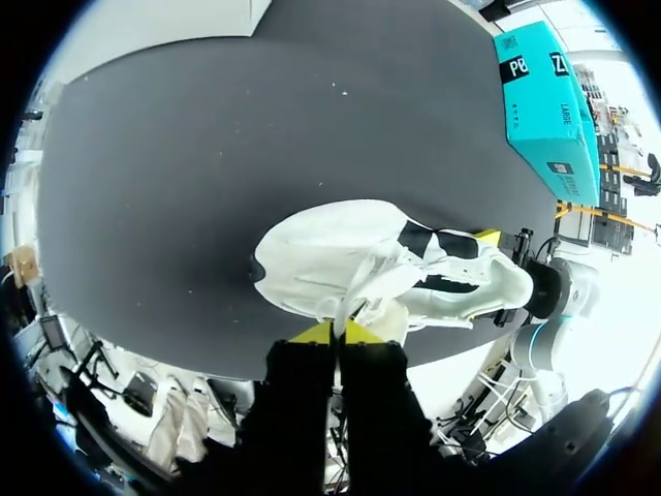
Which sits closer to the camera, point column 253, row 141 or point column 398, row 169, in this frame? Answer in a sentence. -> Depth-wise, of point column 253, row 141 and point column 398, row 169, the nearer is point column 253, row 141.
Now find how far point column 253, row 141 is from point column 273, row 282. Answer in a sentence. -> In the real scene, point column 273, row 282 and point column 253, row 141 are separated by 12.6 cm, point to point.
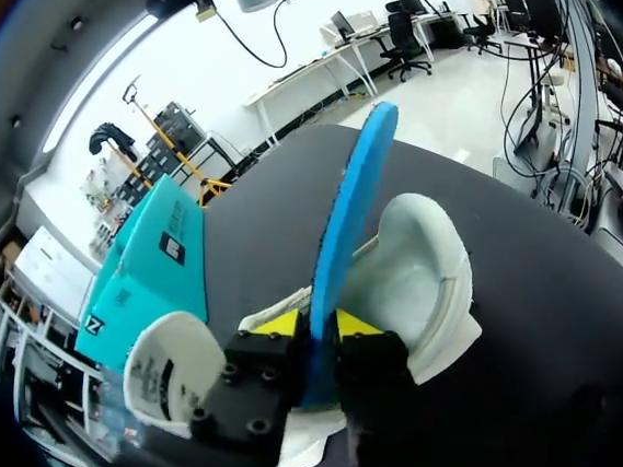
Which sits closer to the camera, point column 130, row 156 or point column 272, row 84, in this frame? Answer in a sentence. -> Depth-wise, of point column 130, row 156 and point column 272, row 84, the nearer is point column 130, row 156.
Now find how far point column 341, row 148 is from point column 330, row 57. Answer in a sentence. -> In the real scene, point column 330, row 57 and point column 341, row 148 are separated by 255.1 cm, point to point.
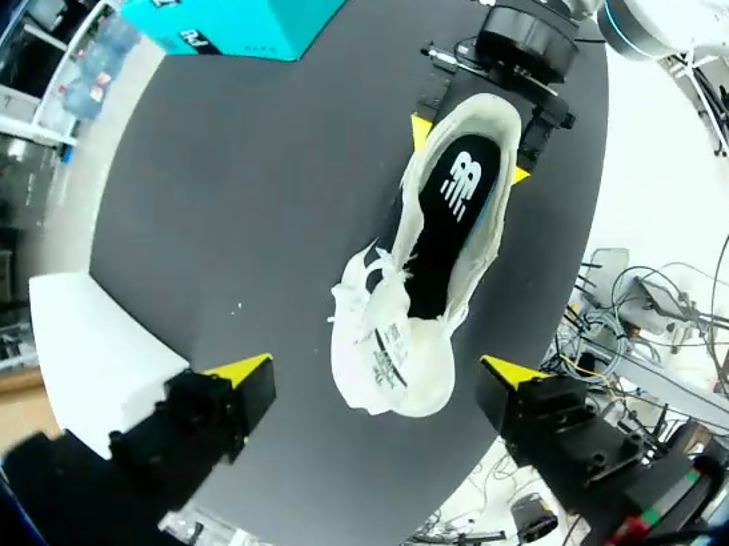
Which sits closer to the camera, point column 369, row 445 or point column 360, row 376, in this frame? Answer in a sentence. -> Depth-wise, of point column 369, row 445 and point column 360, row 376, the nearer is point column 360, row 376.
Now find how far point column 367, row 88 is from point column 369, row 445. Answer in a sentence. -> In the real scene, point column 369, row 445 and point column 367, row 88 are separated by 41.6 cm, point to point.
